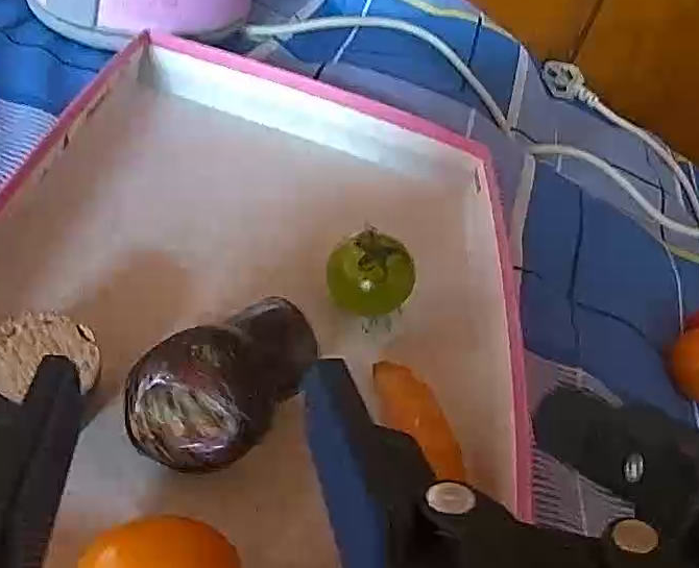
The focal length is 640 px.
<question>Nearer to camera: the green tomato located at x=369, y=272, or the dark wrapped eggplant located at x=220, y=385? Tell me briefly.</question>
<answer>The nearer one is the dark wrapped eggplant.</answer>
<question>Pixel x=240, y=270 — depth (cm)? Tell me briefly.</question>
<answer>I'd estimate 24.5 centimetres.</answer>
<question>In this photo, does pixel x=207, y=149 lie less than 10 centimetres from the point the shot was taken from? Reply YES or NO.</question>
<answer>NO</answer>
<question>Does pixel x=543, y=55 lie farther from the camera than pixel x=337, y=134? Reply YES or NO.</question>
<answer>YES</answer>
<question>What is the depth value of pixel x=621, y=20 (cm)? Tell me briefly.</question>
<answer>48.2 centimetres.</answer>
